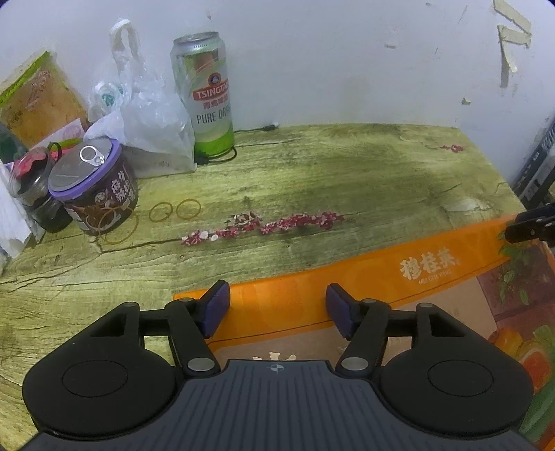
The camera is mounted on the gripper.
The range from the camera to the surface at x=224, y=172 is 31.7 cm.
The camera sees the surface at x=370, y=154 at a depth of 34.5 cm.
The distance between the camera and the surface at x=279, y=4 comes out to 23.0 cm.
The direct distance between the surface at x=221, y=22 and the surface at x=224, y=172 works out to 19.7 cm.
The surface at x=127, y=278 appears at a camera distance of 22.6 cm.
distance from the surface at x=247, y=235 to the surface at x=127, y=278 is roughly 13.2 cm
From where the picture was taken, the surface at x=247, y=235 is about 26.0 cm away.
The estimated depth of the surface at x=240, y=17 from the camera is 23.7 cm.
